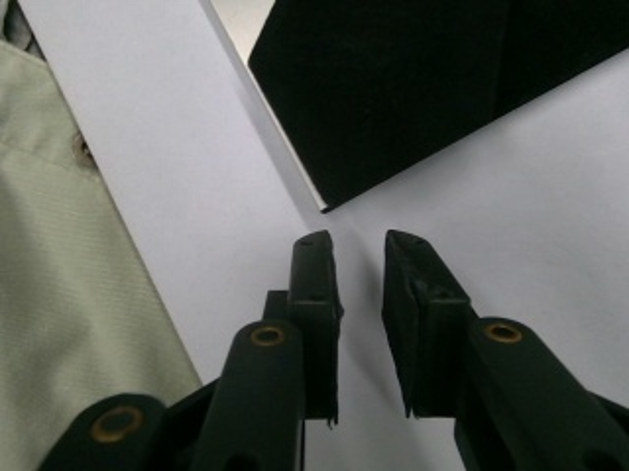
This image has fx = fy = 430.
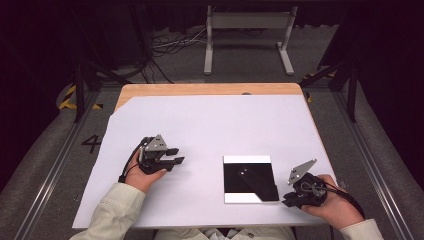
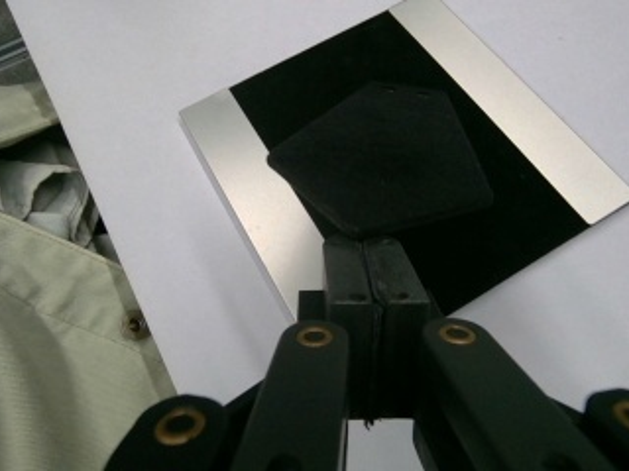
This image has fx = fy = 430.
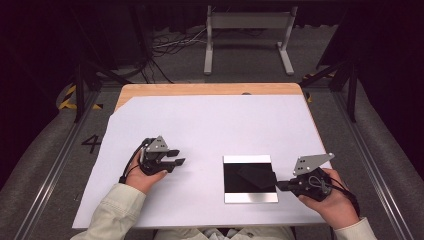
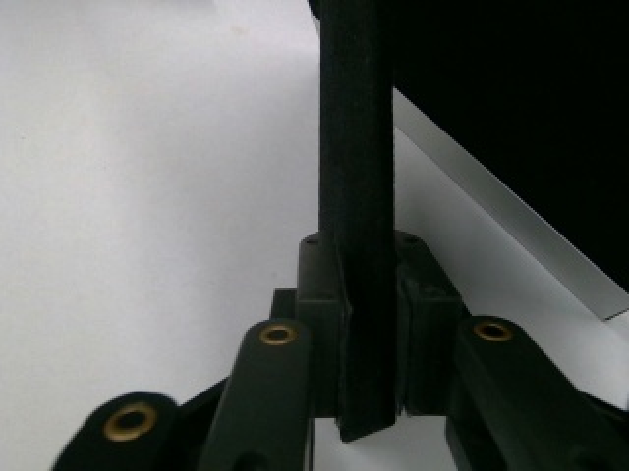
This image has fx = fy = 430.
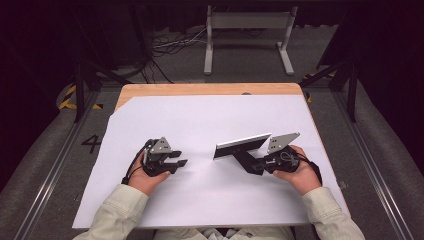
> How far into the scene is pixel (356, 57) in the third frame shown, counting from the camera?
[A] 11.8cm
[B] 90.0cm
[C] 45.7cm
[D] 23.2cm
D
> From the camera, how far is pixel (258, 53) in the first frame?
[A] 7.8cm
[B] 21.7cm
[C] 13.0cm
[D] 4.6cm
C
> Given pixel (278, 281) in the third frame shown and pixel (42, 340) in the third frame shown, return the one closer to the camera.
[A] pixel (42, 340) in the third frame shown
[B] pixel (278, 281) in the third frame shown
B
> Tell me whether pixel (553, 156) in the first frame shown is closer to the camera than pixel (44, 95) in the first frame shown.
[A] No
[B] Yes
B
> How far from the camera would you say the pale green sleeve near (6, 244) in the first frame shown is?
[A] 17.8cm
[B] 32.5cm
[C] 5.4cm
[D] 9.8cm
A
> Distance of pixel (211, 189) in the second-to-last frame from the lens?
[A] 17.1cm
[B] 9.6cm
A
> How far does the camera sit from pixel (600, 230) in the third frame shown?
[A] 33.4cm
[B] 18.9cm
B
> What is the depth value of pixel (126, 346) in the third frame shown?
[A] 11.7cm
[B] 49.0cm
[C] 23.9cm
C
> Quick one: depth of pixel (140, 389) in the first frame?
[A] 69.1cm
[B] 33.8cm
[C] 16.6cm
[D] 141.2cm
C
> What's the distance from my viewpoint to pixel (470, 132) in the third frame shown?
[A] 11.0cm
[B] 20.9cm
B
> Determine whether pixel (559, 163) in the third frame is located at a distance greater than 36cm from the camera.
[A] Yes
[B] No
B
